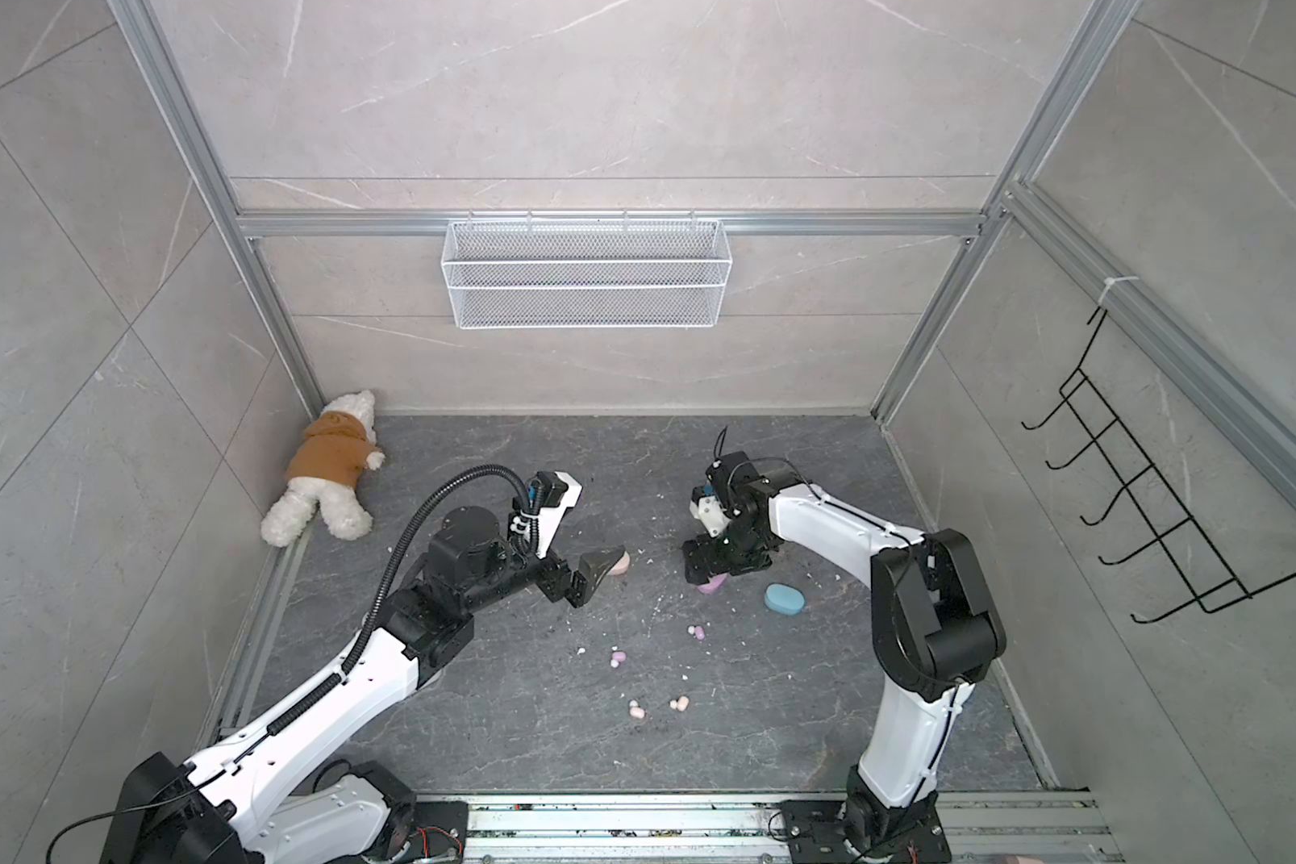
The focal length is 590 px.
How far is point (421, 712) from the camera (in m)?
0.85
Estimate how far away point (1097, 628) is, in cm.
77.1
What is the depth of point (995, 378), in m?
0.96
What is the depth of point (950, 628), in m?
0.52
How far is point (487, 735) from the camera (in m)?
0.83
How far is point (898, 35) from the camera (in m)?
0.76
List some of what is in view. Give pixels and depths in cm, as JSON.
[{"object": "black wire hook rack", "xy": [1079, 391], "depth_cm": 78.5}, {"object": "white teddy bear brown hoodie", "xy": [333, 452], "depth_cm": 107.0}, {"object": "white wire mesh basket", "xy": [691, 257], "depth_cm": 94.1}]
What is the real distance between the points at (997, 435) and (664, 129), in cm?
72.1
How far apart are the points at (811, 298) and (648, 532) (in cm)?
51.6
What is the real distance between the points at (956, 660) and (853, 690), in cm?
40.2
